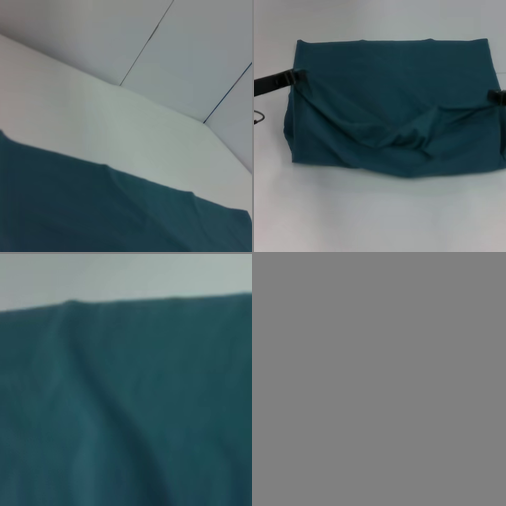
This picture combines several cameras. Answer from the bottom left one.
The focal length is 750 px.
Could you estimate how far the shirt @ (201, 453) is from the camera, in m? 0.392 metres.
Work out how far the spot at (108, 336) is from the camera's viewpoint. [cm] 51.4 centimetres.
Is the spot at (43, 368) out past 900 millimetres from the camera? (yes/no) No.
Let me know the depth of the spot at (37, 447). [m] 0.446 metres.
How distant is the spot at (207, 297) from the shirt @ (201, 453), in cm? 15.6 centimetres.
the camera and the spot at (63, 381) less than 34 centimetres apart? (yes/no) No.
